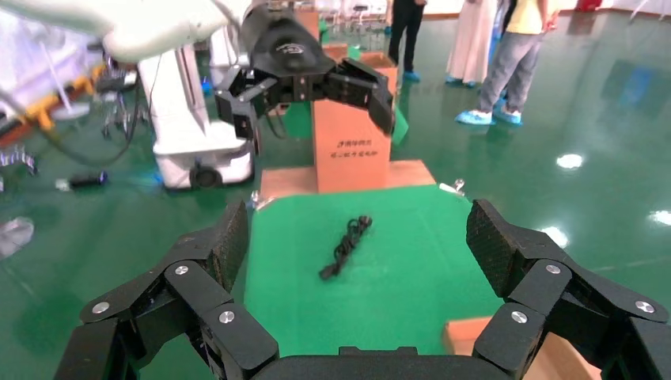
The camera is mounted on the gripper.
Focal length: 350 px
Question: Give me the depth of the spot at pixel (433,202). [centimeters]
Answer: 88.9 cm

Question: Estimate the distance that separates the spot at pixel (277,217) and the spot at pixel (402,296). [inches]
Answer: 14.2 in

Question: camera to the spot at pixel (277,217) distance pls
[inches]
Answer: 33.5 in

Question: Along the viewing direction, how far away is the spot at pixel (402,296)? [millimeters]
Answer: 657 mm

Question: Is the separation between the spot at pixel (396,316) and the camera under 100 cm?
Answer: yes

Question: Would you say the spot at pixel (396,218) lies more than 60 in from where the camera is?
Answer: no

